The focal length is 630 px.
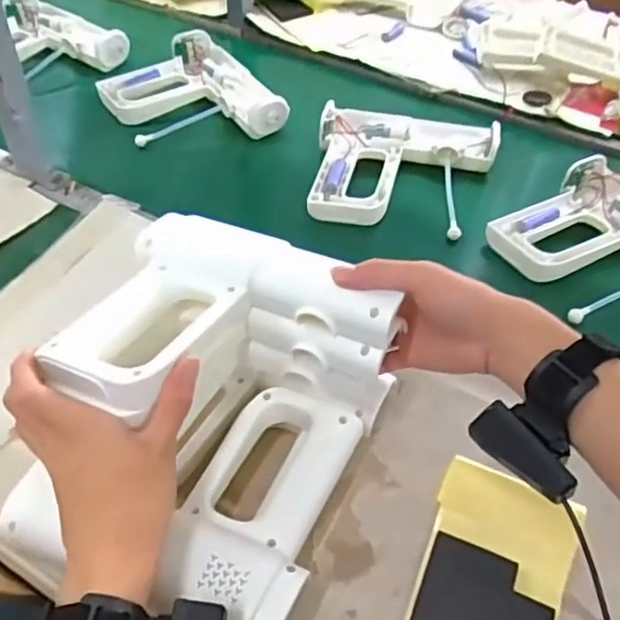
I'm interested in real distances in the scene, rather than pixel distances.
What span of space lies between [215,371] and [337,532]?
6.04 inches

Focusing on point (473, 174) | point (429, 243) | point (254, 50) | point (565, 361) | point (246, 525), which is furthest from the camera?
point (254, 50)

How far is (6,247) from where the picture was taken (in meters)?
0.67

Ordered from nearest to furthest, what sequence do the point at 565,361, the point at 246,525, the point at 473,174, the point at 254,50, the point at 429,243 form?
the point at 565,361
the point at 246,525
the point at 429,243
the point at 473,174
the point at 254,50

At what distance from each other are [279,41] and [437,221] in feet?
1.45

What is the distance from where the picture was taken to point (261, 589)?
0.40 metres

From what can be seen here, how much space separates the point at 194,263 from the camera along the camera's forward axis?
0.48m

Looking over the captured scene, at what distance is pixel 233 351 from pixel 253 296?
0.171 ft

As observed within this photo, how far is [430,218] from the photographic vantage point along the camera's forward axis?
0.72 m

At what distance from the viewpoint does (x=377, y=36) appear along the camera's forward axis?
0.96 m

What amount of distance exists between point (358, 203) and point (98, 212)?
282 mm

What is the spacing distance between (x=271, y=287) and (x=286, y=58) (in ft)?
2.06

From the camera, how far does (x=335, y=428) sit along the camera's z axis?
1.558ft

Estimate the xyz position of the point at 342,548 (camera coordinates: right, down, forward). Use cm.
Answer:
(2.4, 17.8, 47.3)

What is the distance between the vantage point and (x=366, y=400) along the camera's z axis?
1.693 ft

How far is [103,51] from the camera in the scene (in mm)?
901

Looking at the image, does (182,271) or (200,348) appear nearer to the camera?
(200,348)

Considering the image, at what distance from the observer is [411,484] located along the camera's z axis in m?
0.50

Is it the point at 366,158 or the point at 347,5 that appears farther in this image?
the point at 347,5

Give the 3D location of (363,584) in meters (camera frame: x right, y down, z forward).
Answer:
(0.038, 0.197, 0.456)

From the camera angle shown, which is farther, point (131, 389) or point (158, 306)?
point (158, 306)

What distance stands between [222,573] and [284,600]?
43 millimetres

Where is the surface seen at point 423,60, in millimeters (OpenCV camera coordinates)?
(164, -359, 914)
